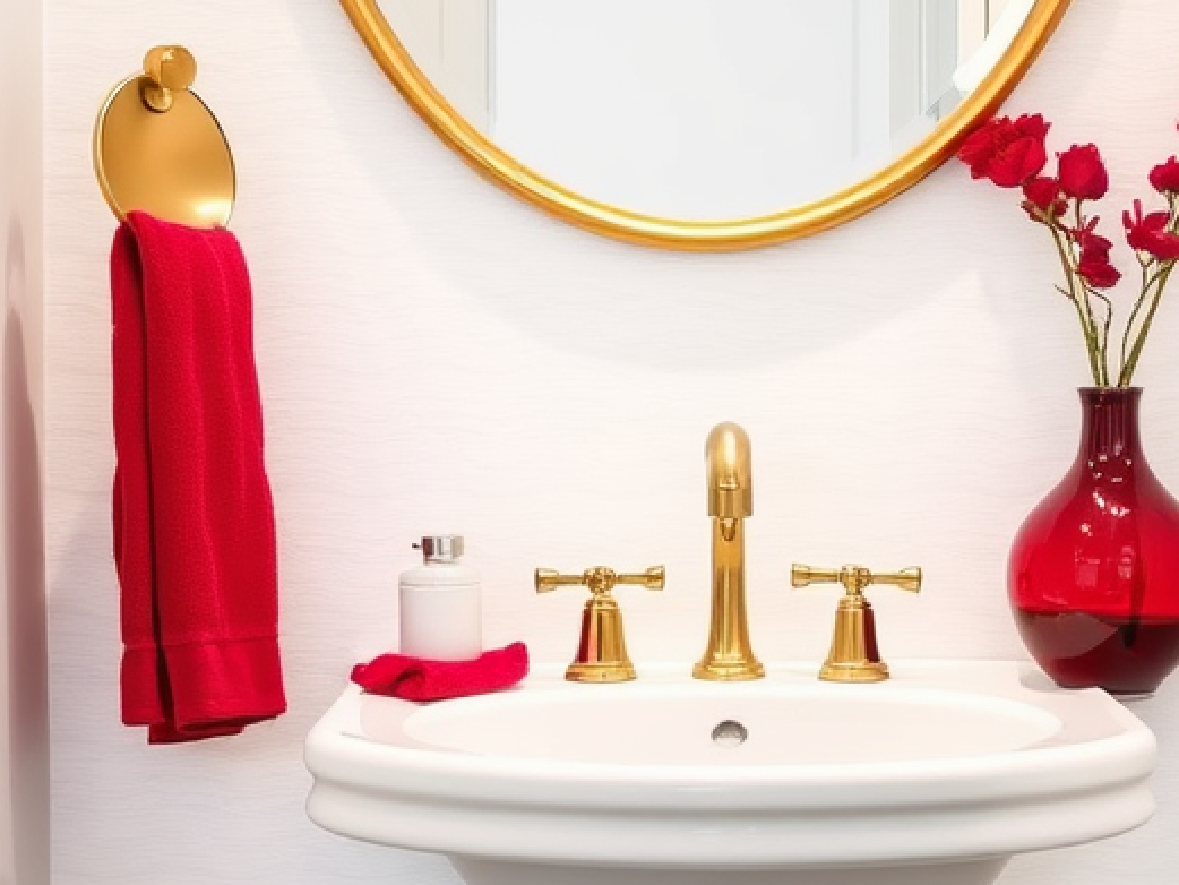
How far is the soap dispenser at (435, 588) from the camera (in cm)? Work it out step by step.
Endpoints: (439, 532), (441, 660)
Actual size ~ 9.7 cm
Size in pixels = sqrt((441 - 439)**2 + (660 - 532)**2) = 128 px
Focal length ~ 2630 px
Depth = focal length * actual size / size in pixels = 2630 * 9.7 / 128 = 199.3 cm
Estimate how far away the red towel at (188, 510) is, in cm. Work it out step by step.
Endpoints: (181, 224), (204, 737)
Actual size ~ 37.4 cm
Size in pixels = sqrt((204 - 181)**2 + (737 - 224)**2) = 514 px
Depth = focal length * actual size / size in pixels = 2630 * 37.4 / 514 = 191.4 cm
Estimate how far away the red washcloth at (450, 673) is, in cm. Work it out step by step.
Endpoints: (351, 681), (529, 664)
Actual size ~ 13.2 cm
Size in pixels = sqrt((529 - 351)**2 + (681 - 664)**2) = 179 px
Depth = focal length * actual size / size in pixels = 2630 * 13.2 / 179 = 193.9 cm
